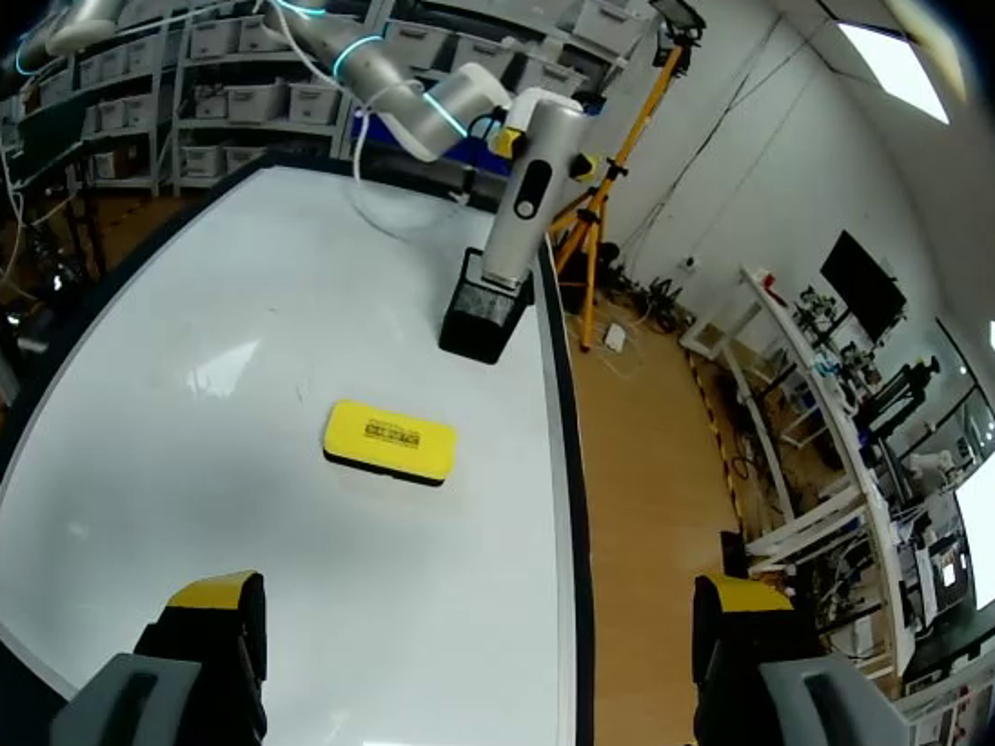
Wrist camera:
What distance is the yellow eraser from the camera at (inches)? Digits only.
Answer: 12.0
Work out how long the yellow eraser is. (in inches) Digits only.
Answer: 4.2
